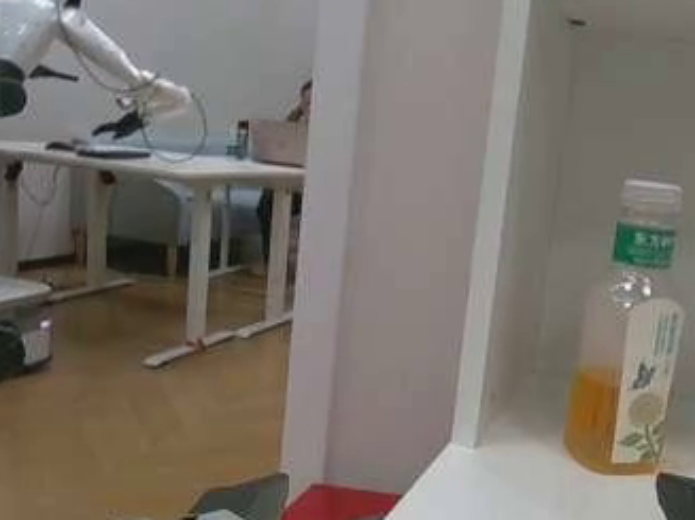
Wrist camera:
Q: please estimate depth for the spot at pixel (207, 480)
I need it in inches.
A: 88.3 in.
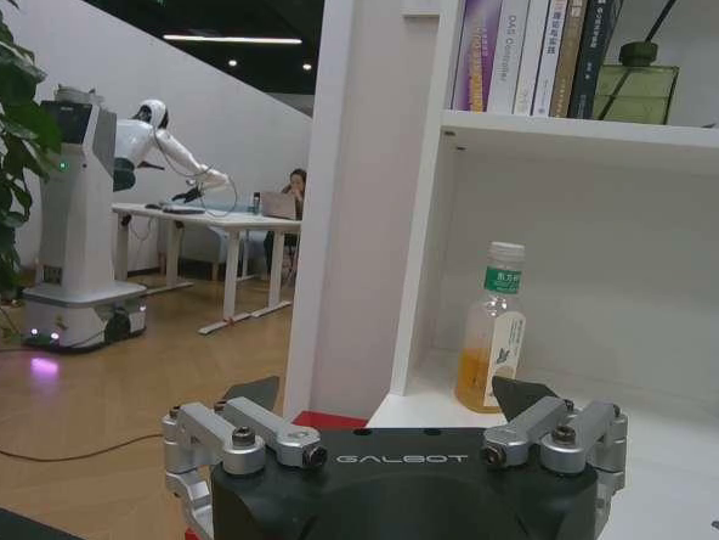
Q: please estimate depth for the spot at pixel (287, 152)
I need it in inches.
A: 251.6 in.
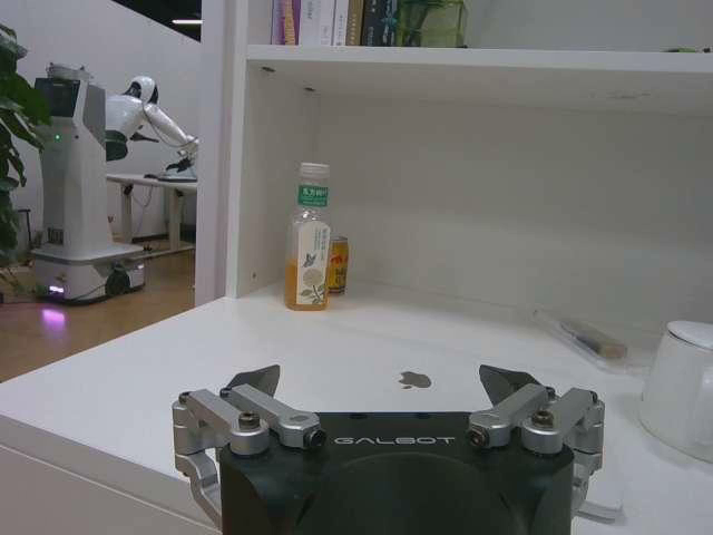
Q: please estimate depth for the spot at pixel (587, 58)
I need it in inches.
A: 17.7 in.
